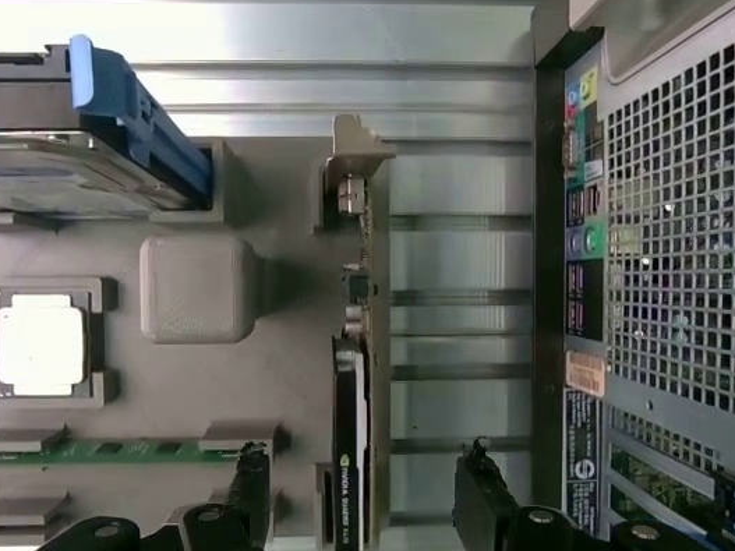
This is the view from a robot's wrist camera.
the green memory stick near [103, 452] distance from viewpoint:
25.5 cm.
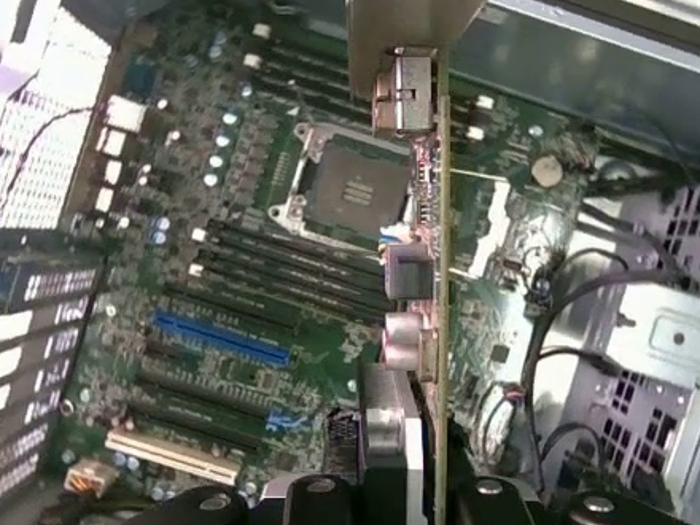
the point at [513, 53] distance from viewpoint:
33.0 cm.
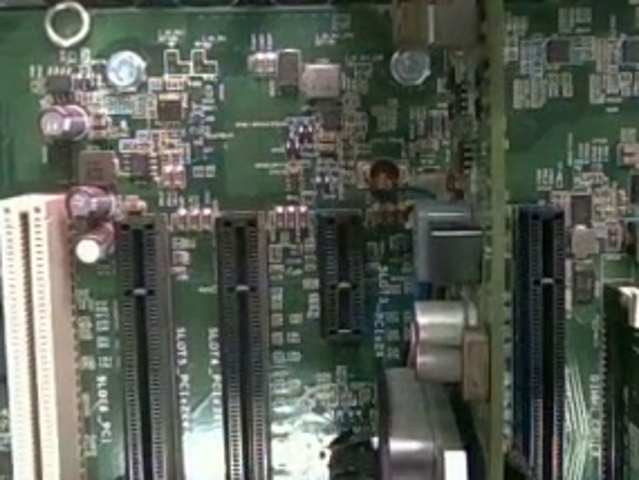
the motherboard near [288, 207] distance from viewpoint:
18.5 cm.
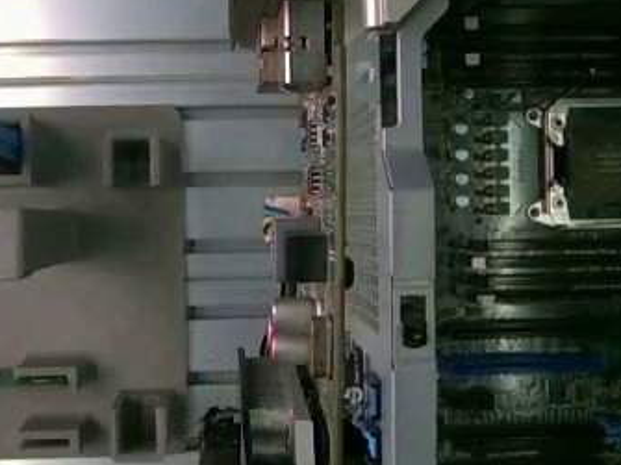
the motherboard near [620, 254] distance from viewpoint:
44.2 cm.
